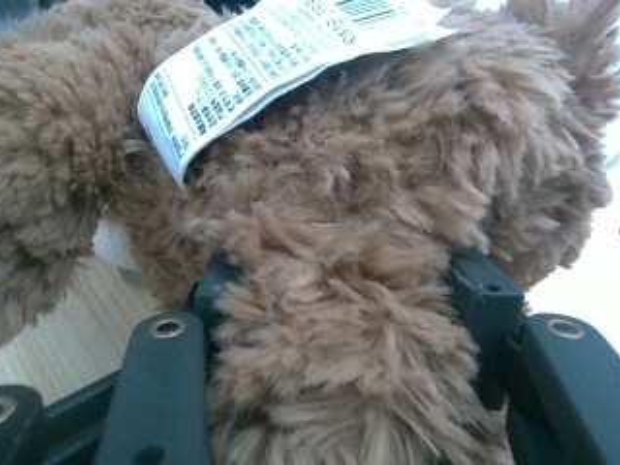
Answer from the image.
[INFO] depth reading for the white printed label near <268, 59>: 3.4 in.
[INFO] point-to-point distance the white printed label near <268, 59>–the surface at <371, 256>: 1.8 in.
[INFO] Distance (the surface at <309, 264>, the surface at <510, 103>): 2.0 in.
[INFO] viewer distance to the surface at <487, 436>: 2.7 in.
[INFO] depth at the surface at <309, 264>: 3.0 in.
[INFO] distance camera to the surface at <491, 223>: 3.5 in.
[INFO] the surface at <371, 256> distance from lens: 3.0 in.
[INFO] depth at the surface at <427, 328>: 2.8 in.
